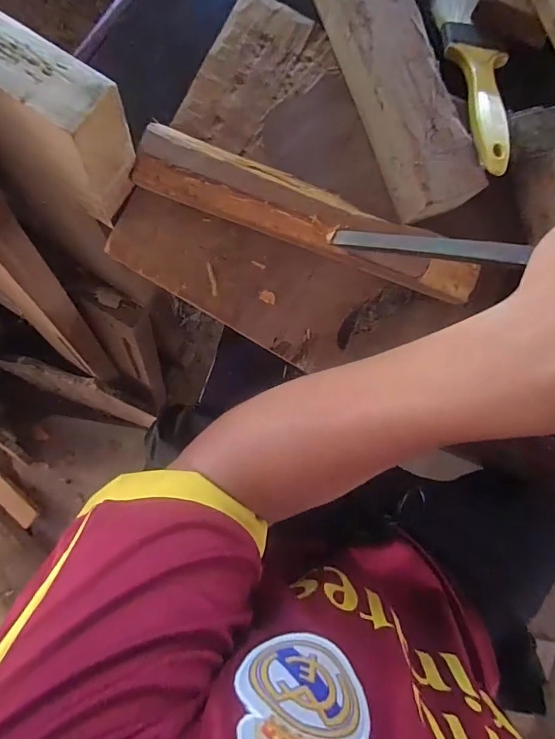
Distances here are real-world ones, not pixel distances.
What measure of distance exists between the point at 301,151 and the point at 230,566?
0.865ft

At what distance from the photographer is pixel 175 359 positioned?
0.929m

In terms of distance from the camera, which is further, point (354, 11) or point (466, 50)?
point (466, 50)

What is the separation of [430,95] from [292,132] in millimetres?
91

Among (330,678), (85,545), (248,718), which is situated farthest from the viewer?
(85,545)

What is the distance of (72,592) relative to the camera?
20.0 centimetres

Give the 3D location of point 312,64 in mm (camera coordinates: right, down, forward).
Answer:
(24, -217, 295)

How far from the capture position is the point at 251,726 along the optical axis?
0.168 meters

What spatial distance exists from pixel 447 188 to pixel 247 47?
171 mm

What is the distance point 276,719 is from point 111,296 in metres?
0.462

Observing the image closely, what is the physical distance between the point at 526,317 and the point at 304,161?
0.196m

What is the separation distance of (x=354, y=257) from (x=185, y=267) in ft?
0.373

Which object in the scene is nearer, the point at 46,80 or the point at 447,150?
the point at 46,80

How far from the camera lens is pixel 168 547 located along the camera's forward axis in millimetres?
218

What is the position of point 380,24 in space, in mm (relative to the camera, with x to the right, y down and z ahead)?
(63, -212, 255)

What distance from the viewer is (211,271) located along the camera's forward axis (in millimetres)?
294

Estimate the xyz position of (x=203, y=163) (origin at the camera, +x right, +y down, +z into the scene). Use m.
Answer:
(-0.047, -0.131, 0.267)

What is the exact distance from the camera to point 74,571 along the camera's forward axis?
21.2 cm

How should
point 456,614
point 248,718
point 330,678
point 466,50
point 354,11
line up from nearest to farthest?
point 248,718 < point 330,678 < point 354,11 < point 466,50 < point 456,614

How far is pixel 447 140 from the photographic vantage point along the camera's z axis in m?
0.261

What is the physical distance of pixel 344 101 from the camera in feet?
0.970

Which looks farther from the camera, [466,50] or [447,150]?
[466,50]

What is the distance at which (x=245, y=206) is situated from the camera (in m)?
0.274
